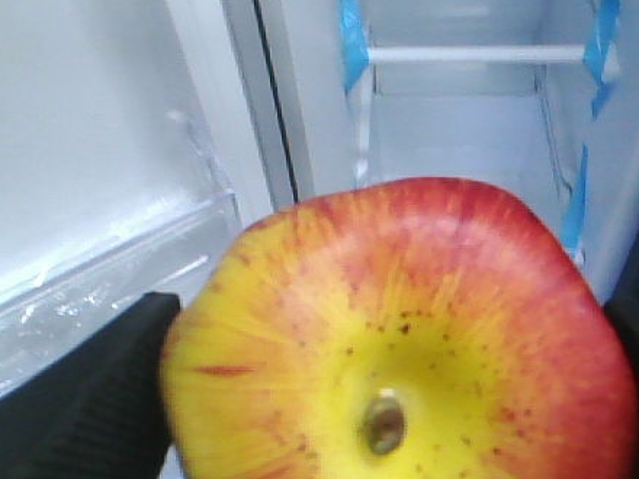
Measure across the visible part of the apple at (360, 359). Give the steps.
Physical span ≈ 6.6 cm
Edge pixels: (163, 359), (626, 359)
Span in pixels = 626 - 163 = 463 px
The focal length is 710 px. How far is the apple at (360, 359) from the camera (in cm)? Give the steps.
Distance = focal length * physical span / span in pixels = 710 * 6.6 / 463 = 10.1 cm
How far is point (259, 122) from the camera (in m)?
0.56
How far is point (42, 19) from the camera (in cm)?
41.3
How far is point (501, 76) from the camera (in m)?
1.14
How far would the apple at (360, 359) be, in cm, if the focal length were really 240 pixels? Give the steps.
Distance = focal length * physical span / span in pixels = 240 * 6.6 / 463 = 3.4 cm
